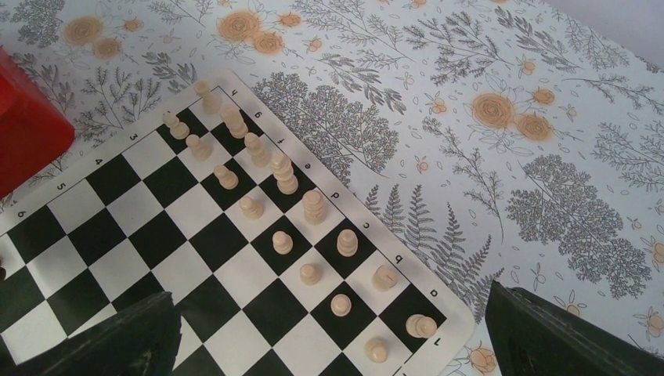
Under 0.6 m from the camera, the board at (118, 227)?
A. Yes
B. No
Answer: A
What's the range from the camera to the red tray at (24, 133)?
A. 0.155 m
B. 0.278 m
Answer: B
Please compute the straight-line distance between the surface at (464, 54) and the red tray at (24, 133).
A. 0.690 m
B. 0.147 m
C. 0.412 m
D. 0.247 m
Answer: C
